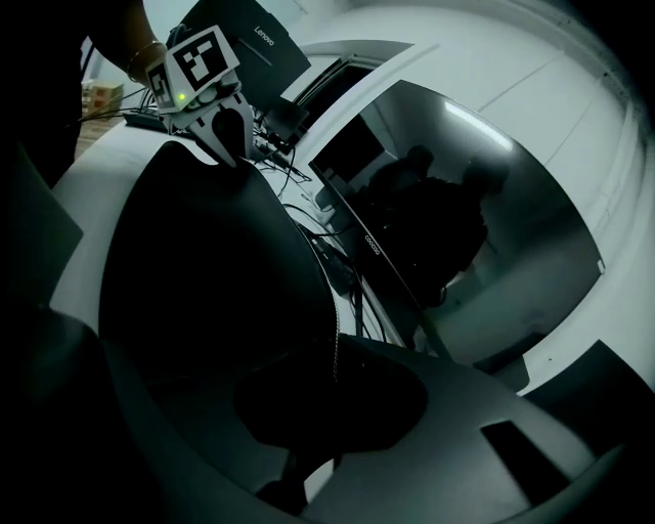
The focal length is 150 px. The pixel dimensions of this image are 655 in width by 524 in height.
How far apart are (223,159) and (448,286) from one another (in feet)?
1.28

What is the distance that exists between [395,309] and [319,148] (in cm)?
77.9

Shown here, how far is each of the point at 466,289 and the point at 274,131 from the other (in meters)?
1.07

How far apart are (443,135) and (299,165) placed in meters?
0.70

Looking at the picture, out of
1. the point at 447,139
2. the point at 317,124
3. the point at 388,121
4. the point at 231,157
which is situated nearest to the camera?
the point at 231,157

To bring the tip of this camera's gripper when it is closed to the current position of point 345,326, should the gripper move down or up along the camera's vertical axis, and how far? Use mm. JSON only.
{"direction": "down", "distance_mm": 64}

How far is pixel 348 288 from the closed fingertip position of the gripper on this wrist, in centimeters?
20.3

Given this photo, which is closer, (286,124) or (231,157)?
(231,157)

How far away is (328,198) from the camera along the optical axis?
47.8cm

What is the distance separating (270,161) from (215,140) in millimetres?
415

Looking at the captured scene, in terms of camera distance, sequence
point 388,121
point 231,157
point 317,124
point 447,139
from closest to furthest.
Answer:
point 231,157, point 447,139, point 388,121, point 317,124

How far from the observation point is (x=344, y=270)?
32.6 cm

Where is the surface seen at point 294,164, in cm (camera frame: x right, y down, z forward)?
(-21.3, -52.1, 73.9)

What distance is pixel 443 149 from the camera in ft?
0.70

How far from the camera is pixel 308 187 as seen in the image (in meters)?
0.60

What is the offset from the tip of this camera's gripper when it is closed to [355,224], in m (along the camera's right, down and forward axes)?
(0.052, -0.129, 0.207)

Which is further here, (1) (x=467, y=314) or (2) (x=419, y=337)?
(2) (x=419, y=337)

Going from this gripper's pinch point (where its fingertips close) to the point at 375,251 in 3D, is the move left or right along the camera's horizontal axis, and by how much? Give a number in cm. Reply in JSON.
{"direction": "right", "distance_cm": 8.4}

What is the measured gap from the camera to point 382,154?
28.3 centimetres

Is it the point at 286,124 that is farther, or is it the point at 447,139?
the point at 286,124

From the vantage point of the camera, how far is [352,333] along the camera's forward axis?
263 millimetres

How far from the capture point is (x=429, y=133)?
0.741 feet

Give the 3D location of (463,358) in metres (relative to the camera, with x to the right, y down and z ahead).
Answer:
(0.215, 0.162, 0.187)

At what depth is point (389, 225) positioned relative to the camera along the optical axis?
274 millimetres

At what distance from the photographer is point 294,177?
0.56 m

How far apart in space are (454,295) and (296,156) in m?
0.90

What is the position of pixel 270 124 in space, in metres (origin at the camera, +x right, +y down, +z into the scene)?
(-0.383, -0.832, 0.719)
